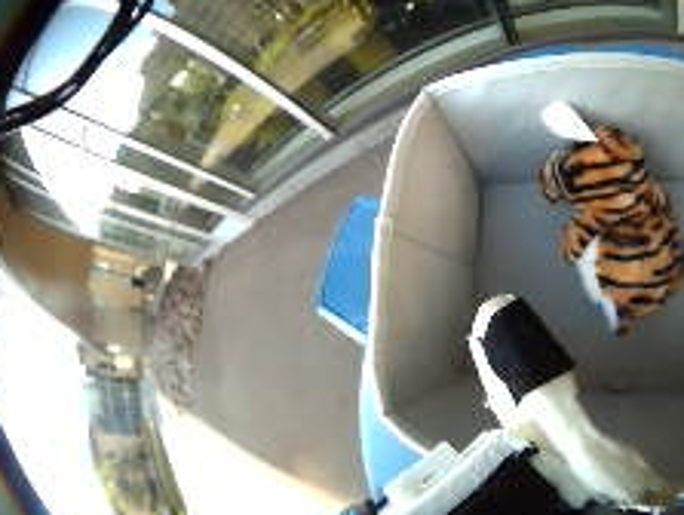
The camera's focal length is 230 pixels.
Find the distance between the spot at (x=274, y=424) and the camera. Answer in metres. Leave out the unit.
1.656

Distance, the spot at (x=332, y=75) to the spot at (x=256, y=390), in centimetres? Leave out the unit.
250.8

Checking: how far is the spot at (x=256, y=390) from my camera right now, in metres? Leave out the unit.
1.933

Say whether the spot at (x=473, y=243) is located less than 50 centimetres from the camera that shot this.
Yep.

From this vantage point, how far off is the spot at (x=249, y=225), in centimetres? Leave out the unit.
273.3

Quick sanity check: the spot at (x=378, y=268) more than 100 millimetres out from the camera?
Yep.

